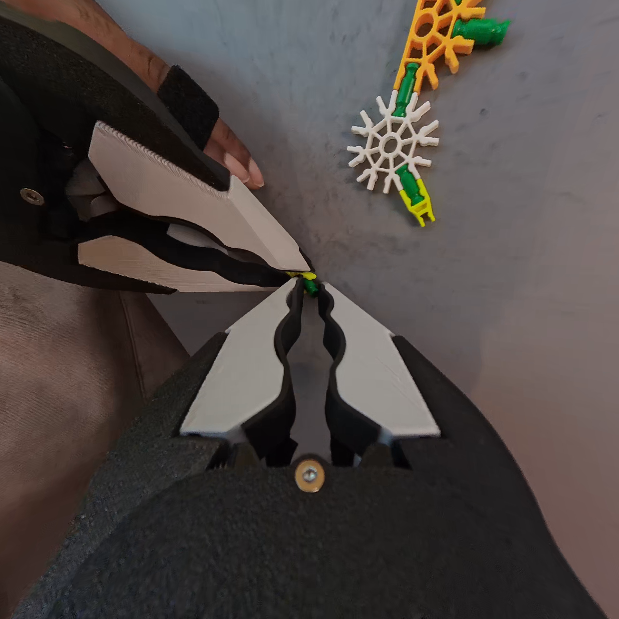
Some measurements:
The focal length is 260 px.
How much farther off is the surface at <290, 321> than the surface at <110, 591>? I need it in millimetres.
Roughly 65 mm.
From this vantage point, how far off is the surface at <192, 329>? I need it in millimetres.
Roughly 217 mm from the viewpoint.
In this image, which is closer: the surface at <3, 446> or the surface at <512, 18>?
Should be the surface at <512, 18>.
Checking: how far is the surface at <3, 446> from the surface at <110, 591>? I need it in millimetres.
Approximately 182 mm.
